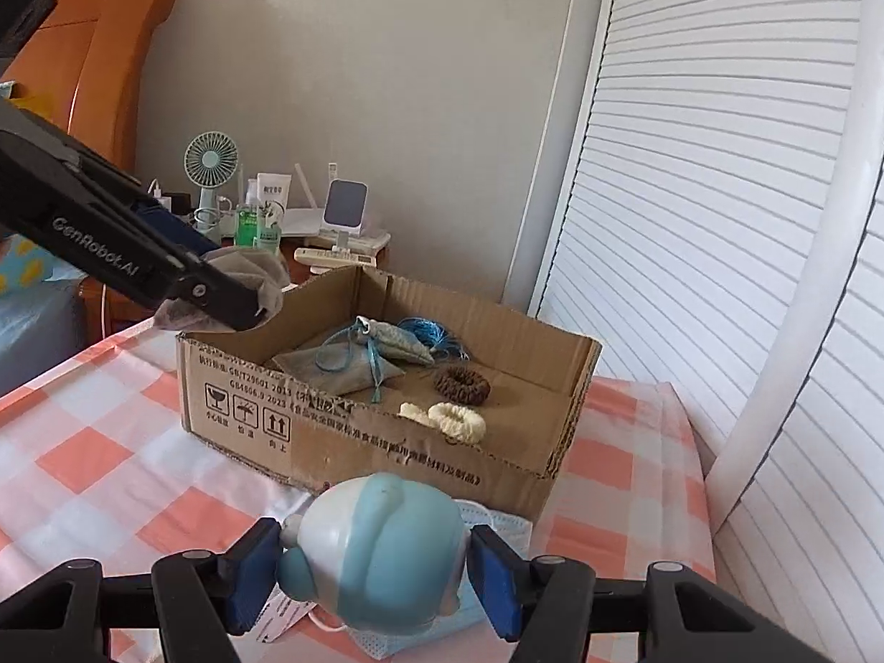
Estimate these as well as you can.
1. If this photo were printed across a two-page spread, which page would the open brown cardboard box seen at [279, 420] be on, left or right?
Left.
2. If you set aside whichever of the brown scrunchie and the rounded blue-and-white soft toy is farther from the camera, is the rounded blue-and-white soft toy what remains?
Yes.
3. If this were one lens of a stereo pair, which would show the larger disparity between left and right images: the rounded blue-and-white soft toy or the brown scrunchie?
The rounded blue-and-white soft toy.
